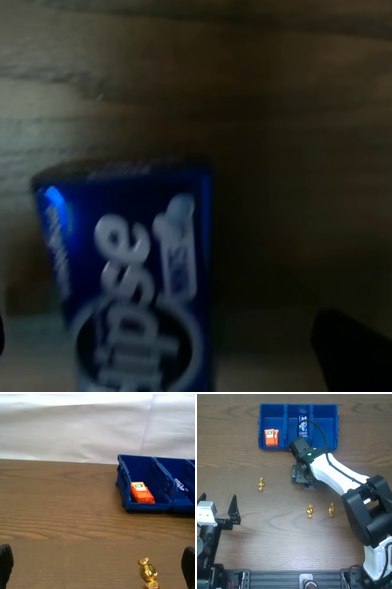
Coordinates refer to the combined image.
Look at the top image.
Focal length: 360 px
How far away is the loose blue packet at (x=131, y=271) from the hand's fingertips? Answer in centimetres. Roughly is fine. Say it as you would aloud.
three centimetres
